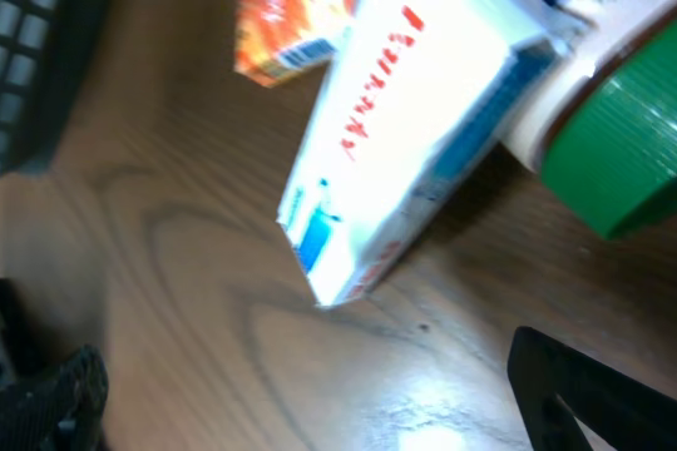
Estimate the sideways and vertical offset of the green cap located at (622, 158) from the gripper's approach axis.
right by 6.8 cm / up by 4.9 cm

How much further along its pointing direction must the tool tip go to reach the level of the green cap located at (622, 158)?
1.1 cm

